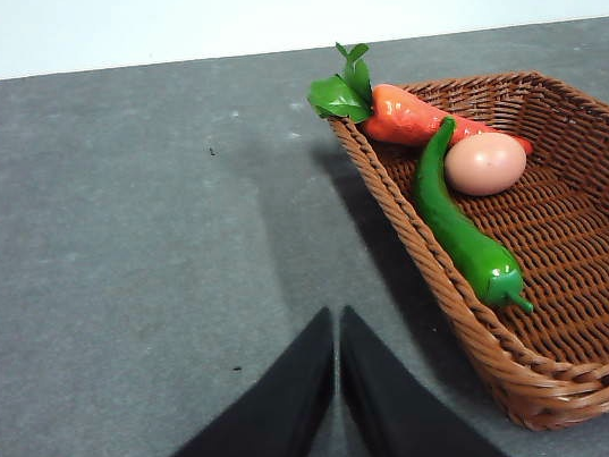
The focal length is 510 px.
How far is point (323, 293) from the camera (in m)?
0.32
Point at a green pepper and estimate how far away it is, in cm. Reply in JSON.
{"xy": [489, 267], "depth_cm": 25.7}
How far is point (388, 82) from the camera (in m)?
0.62
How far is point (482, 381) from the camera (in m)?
0.25
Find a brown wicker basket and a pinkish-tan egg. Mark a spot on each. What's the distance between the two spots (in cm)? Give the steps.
Brown wicker basket: pixel (594, 221), depth ≈ 34.8 cm
Pinkish-tan egg: pixel (483, 164), depth ≈ 35.2 cm
Gap in the image plane ≈ 8.3 cm
Depth gap = 35.2 − 34.8 = 0.4 cm
Distance = √(gap in the image plane² + depth gap²) = √(8.3² + 0.4²) = 8.3 cm
